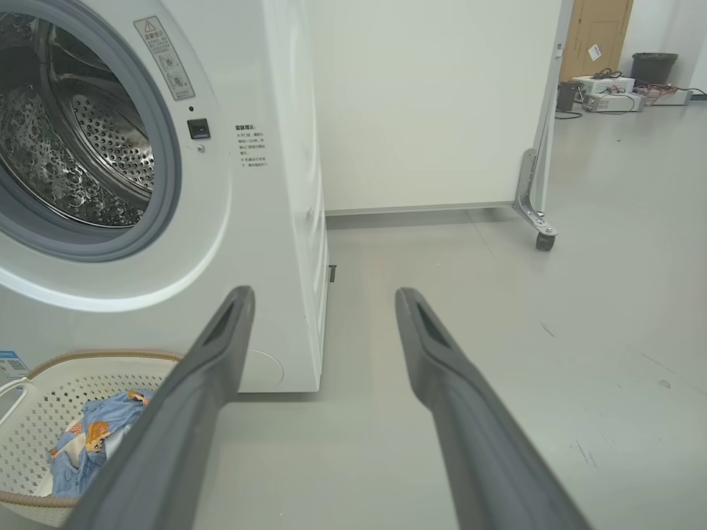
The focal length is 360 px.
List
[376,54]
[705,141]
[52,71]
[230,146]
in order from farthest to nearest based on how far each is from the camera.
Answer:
[705,141] → [376,54] → [52,71] → [230,146]

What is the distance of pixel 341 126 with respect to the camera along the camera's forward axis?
0.93 metres

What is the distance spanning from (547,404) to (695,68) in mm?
2881

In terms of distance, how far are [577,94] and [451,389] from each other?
9.350 ft

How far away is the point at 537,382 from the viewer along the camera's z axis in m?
0.63

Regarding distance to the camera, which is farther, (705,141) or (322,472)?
(705,141)

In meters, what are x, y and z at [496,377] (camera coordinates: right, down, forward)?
(0.231, 0.184, 0.634)

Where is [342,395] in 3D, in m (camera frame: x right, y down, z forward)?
(-0.021, 0.216, 0.610)

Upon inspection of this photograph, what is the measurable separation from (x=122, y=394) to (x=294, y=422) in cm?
26.0

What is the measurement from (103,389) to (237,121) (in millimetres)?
479

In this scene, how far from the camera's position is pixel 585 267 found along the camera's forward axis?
2.963 ft

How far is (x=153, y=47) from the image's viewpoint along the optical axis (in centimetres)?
31.5

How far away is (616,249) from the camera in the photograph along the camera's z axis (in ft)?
3.17

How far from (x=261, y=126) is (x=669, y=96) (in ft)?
9.71

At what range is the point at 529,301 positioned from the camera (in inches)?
31.68

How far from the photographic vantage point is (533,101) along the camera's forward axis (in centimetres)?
91.7

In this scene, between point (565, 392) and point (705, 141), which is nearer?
point (565, 392)

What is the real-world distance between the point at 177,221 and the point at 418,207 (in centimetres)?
76.7

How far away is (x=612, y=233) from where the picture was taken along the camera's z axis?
40.65 inches

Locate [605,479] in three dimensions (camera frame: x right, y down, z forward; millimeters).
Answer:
(318, 272, 492)

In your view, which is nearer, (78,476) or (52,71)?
(78,476)

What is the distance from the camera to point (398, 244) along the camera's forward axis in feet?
3.38

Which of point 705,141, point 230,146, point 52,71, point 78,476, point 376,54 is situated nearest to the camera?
point 230,146
